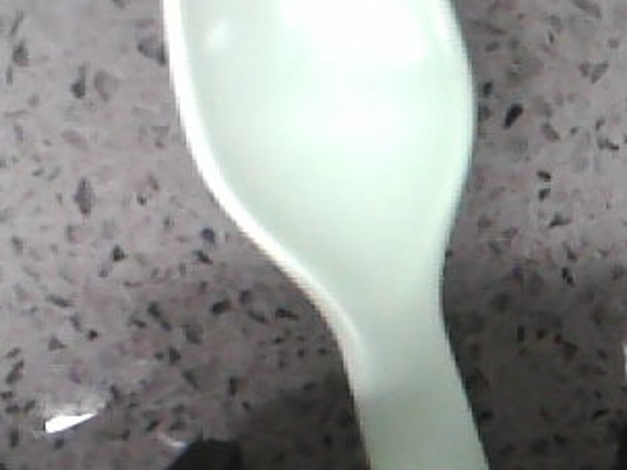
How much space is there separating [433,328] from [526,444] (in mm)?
23

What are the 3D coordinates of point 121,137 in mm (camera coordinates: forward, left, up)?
(125, 23, 12)

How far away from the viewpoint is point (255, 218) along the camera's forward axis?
4.57 inches

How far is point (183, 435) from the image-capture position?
12.6 cm

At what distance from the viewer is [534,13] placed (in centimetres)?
11.9

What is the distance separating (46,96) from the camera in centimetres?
12.5

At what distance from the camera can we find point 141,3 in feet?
0.40

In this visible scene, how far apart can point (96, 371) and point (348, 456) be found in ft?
0.11

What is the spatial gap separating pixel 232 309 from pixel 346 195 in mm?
22

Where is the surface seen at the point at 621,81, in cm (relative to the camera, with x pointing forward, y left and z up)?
(12.0, -3.7, 1.8)

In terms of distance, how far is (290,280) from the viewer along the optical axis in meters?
0.12

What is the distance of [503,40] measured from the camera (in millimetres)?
120

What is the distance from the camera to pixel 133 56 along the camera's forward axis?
0.12 metres

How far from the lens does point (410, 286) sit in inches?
4.44

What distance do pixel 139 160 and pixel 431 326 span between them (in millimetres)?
40

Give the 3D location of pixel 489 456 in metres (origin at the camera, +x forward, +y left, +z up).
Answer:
(0.125, -0.022, -0.028)

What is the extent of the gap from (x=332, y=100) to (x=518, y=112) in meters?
0.02
